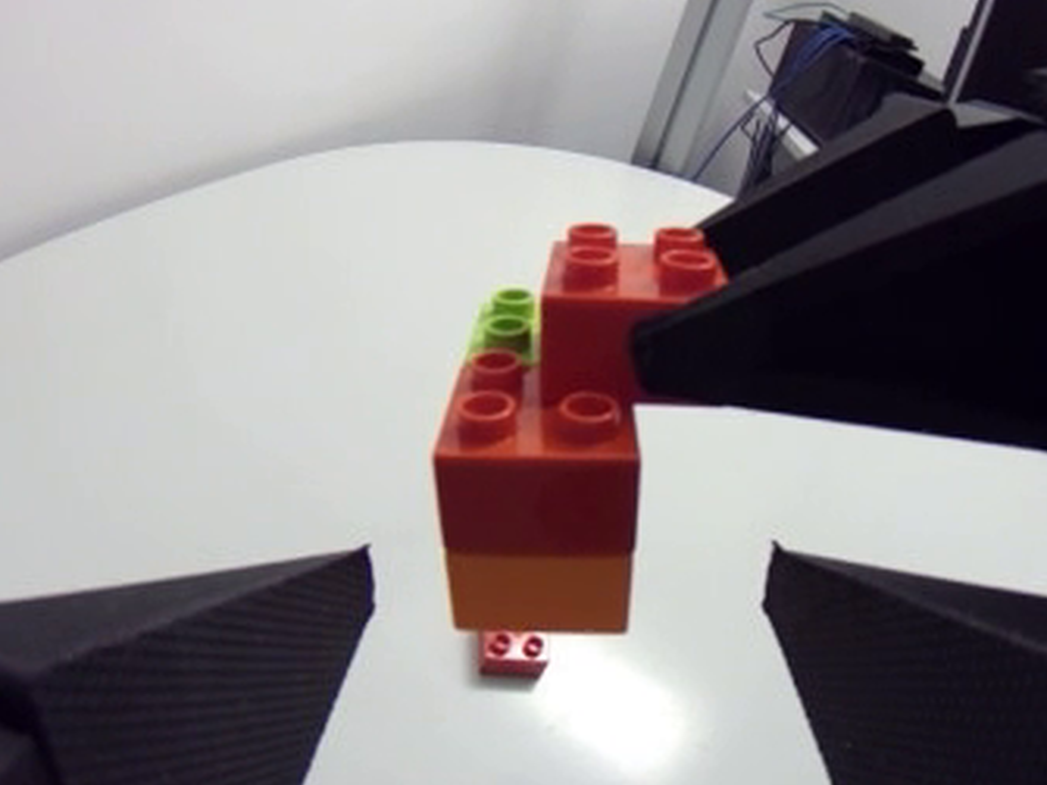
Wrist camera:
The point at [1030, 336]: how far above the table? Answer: Roughly 29.0cm
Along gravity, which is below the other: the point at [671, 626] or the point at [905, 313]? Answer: The point at [671, 626]
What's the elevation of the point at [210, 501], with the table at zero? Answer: Roughly 0.0cm
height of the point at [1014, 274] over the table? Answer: Roughly 29.6cm
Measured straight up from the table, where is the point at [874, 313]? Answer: Roughly 28.1cm
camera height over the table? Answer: Roughly 32.2cm
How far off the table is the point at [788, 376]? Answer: Roughly 26.7cm
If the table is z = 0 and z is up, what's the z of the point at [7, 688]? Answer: Roughly 27.2cm
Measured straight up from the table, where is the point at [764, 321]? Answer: Roughly 27.3cm
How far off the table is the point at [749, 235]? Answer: Roughly 26.8cm
